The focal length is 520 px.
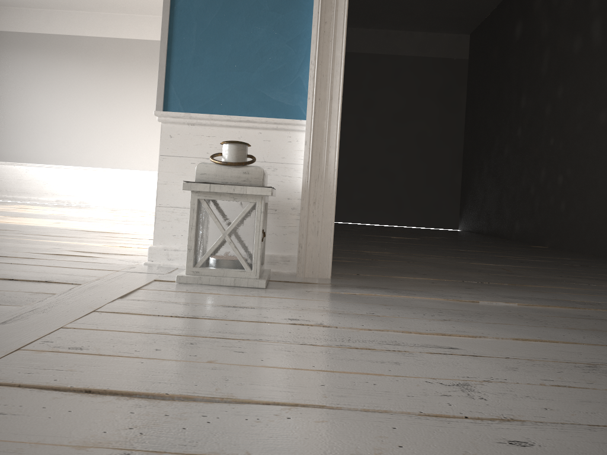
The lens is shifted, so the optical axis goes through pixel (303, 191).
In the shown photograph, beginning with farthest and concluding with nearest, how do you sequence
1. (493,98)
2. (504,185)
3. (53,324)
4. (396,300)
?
(493,98), (504,185), (396,300), (53,324)

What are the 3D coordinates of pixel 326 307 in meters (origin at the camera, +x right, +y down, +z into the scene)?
(0.06, 0.32, 1.43)

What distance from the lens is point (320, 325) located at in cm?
121

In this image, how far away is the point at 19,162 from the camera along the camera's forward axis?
318 inches

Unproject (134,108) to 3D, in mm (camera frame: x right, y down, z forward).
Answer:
(-2607, -1279, 8080)

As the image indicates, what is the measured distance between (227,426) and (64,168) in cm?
825

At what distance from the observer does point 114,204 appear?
8037mm

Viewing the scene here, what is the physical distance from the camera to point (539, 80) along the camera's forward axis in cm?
540

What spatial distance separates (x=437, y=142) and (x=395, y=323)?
23.2 feet

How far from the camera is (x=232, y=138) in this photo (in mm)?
2024

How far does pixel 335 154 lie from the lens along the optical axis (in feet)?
6.55

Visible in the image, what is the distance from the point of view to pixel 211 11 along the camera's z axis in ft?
6.68

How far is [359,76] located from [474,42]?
1750 millimetres

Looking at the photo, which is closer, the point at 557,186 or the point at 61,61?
the point at 557,186

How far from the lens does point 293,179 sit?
2.02 meters

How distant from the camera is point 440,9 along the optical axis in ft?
23.3

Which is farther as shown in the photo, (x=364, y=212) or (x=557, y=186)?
(x=364, y=212)

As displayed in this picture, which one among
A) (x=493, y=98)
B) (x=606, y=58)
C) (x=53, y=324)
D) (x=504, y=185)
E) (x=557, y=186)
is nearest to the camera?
(x=53, y=324)

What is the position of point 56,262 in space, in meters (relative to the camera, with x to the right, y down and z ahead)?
(-0.92, 0.26, 1.95)

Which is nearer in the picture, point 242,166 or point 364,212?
point 242,166

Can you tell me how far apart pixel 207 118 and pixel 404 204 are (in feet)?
20.7

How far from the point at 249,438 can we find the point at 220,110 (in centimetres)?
155

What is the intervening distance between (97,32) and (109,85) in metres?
0.85
